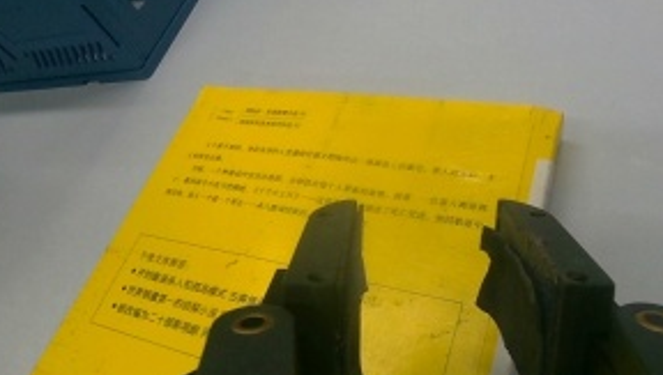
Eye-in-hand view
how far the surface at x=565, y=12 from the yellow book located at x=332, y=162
11.6 centimeters

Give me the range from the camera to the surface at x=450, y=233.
14.2 centimeters

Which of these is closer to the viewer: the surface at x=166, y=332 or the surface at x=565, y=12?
The surface at x=166, y=332

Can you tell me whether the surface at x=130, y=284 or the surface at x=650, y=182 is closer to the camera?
The surface at x=650, y=182

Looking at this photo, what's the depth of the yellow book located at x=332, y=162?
17.1 centimeters

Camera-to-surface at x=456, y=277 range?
13.4 centimeters

